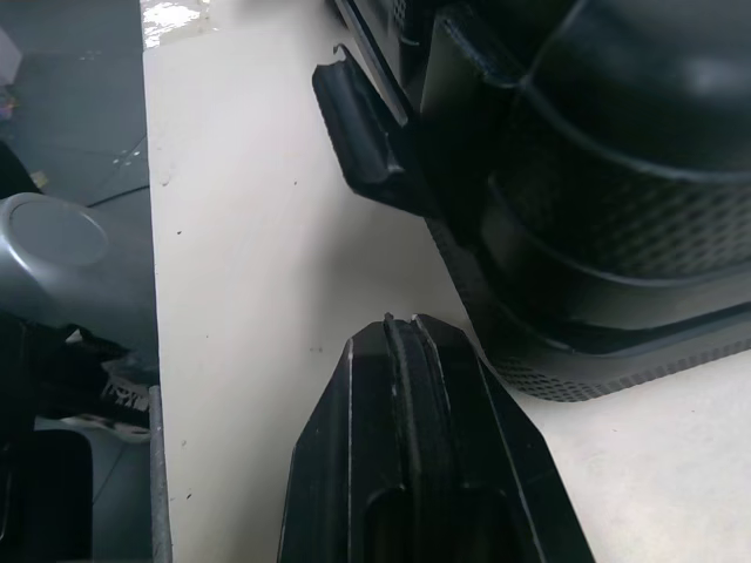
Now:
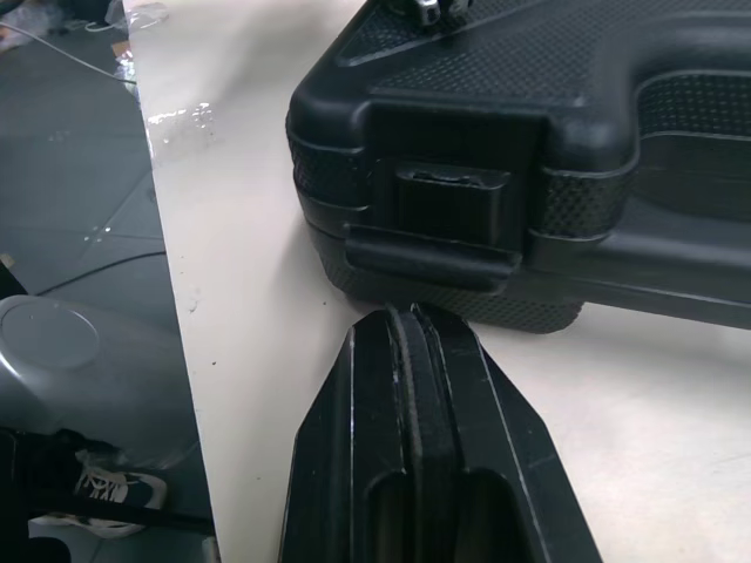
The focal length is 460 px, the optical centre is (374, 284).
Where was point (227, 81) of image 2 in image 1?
out of view
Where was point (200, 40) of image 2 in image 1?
out of view
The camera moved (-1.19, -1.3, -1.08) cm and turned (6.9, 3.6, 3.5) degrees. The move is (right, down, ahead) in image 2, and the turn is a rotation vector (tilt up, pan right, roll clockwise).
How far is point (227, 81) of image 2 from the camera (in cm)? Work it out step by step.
Same point in image 1: out of view, so can't triangulate
Depth ≈ 23.7 cm
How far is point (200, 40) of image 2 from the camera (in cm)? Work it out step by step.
Same point in image 1: out of view, so can't triangulate
Depth ≈ 28.2 cm
